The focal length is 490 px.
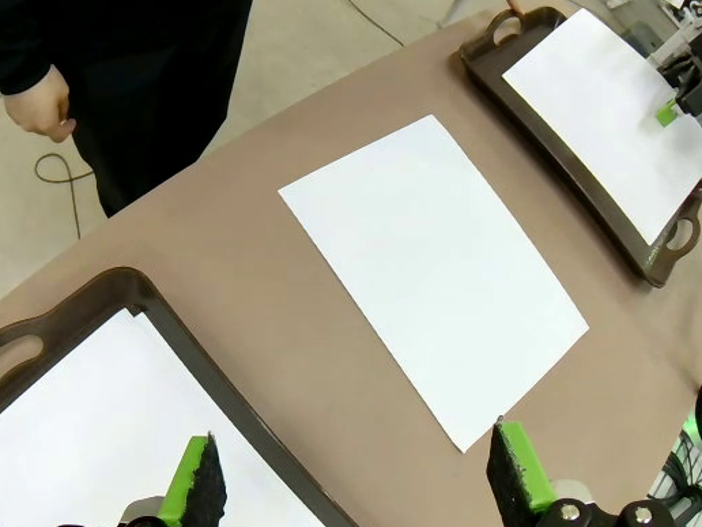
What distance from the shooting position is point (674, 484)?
0.650m

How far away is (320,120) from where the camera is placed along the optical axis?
0.493 meters

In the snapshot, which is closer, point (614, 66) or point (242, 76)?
point (614, 66)

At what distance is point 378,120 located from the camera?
514 millimetres

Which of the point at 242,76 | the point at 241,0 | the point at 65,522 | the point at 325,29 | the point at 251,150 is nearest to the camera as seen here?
the point at 65,522

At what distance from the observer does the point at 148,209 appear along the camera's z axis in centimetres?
41.1

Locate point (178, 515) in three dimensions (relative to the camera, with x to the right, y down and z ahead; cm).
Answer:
(-3.8, 5.6, 9.5)

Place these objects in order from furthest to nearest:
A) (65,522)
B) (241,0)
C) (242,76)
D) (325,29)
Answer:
(325,29), (242,76), (241,0), (65,522)

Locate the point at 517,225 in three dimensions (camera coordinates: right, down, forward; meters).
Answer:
(0.184, -0.043, 0.521)

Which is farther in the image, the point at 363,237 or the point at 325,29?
the point at 325,29

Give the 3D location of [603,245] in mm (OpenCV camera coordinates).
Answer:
(312, -24, 553)

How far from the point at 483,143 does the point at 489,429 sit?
31.6cm

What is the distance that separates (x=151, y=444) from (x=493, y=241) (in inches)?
14.99

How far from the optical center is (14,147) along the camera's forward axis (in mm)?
1262

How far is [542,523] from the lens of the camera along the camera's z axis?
86 mm

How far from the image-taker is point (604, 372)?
1.623ft

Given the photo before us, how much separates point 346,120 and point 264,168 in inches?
4.24

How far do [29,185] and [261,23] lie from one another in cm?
100.7

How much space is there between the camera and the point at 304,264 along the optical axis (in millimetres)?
435

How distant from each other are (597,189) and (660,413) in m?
0.294

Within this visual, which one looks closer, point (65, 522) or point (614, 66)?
point (65, 522)

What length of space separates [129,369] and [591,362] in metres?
0.463

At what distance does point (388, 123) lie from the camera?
51.7cm
